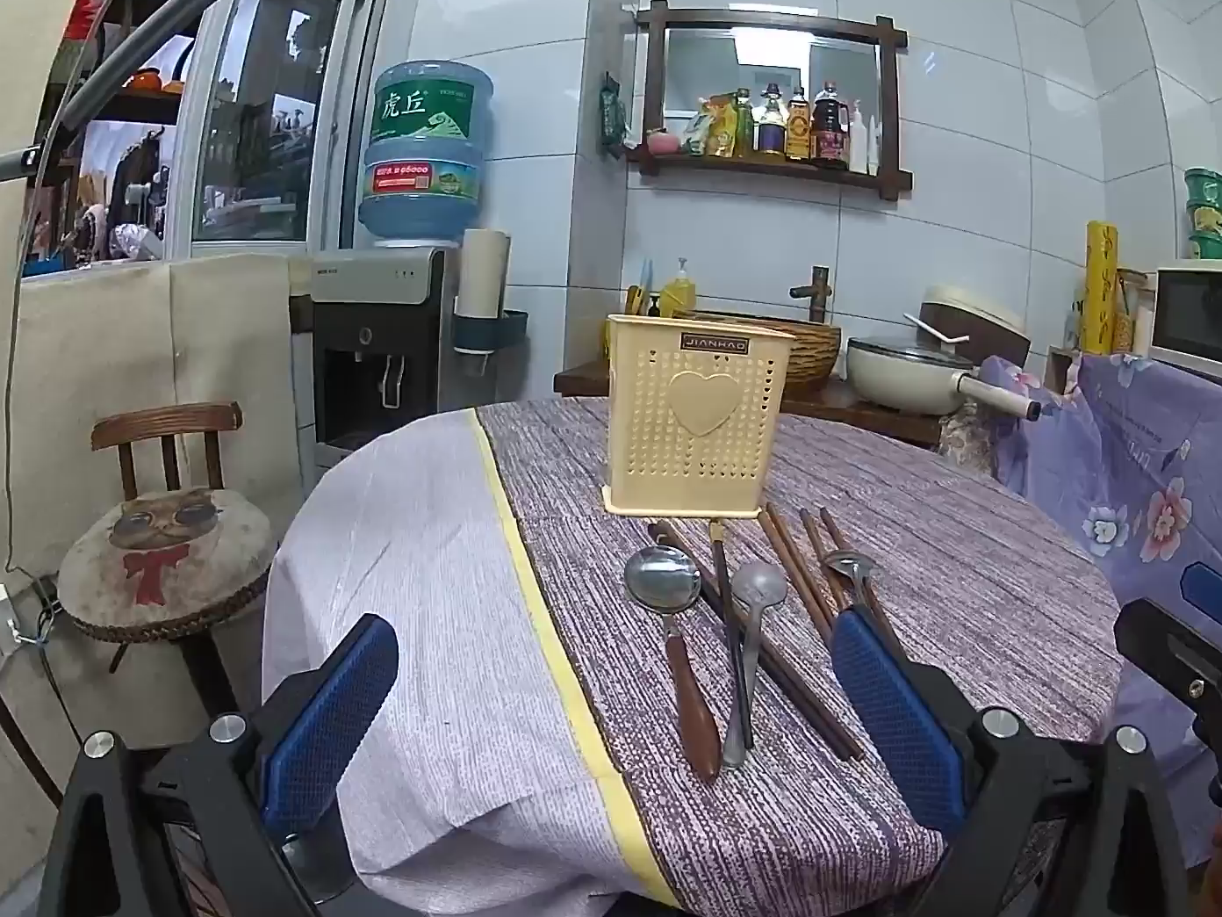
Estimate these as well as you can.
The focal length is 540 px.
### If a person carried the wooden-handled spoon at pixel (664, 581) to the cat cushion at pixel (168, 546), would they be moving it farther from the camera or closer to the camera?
Farther.

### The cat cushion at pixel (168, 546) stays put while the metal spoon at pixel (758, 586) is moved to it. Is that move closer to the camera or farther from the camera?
Farther.

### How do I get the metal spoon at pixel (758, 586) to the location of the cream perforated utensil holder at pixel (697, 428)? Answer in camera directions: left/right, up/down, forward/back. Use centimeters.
2.3 cm left, 10.0 cm up, 9.9 cm forward.

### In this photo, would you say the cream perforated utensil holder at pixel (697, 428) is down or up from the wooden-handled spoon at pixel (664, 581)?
Up.

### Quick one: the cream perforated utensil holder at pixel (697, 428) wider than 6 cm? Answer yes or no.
Yes.

